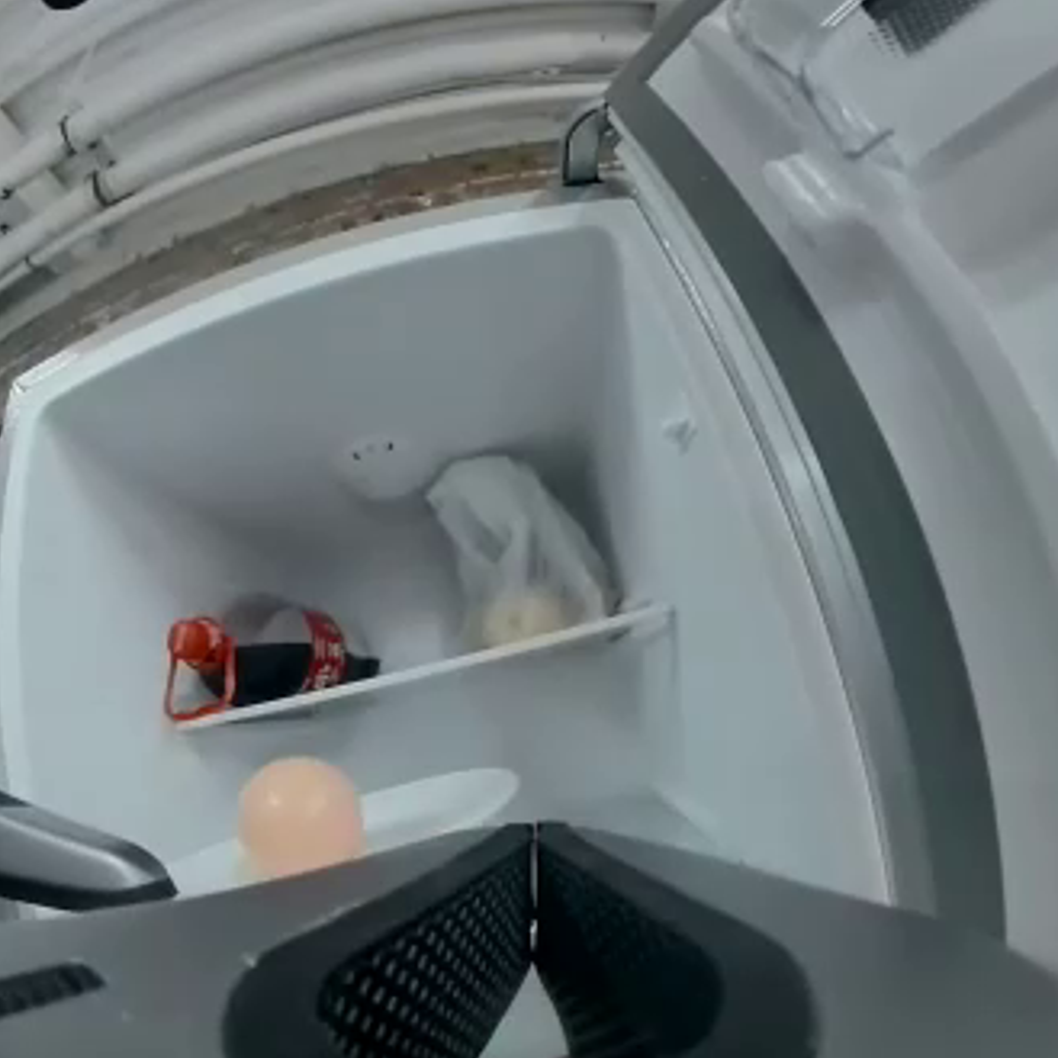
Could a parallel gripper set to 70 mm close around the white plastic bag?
no
